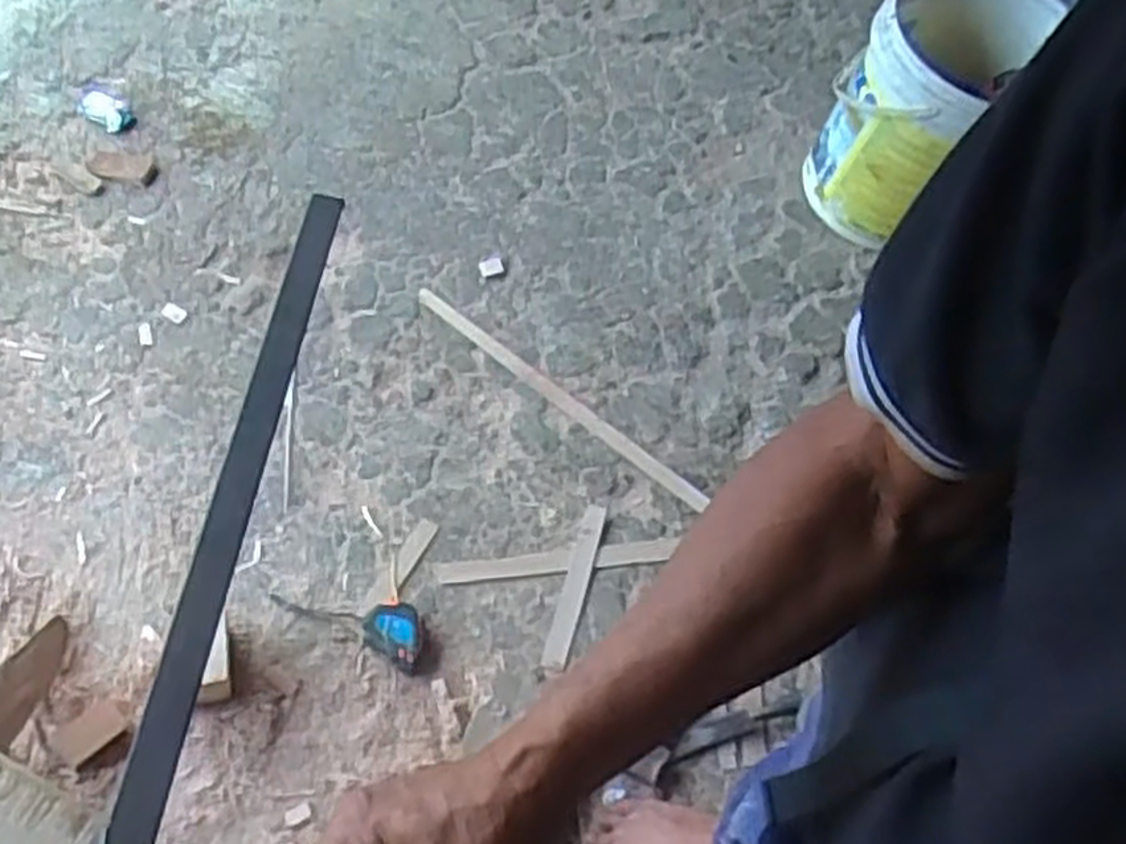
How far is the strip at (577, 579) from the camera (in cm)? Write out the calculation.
Edges: (597, 504), (551, 673)
Actual size ≈ 23.8 cm
Apparent size = sqrt((597 - 551)^2 + (673 - 504)^2) = 175 px
Focal length ≈ 990 px
Depth = focal length * actual size / apparent size = 990 * 23.8 / 175 = 134.6 cm
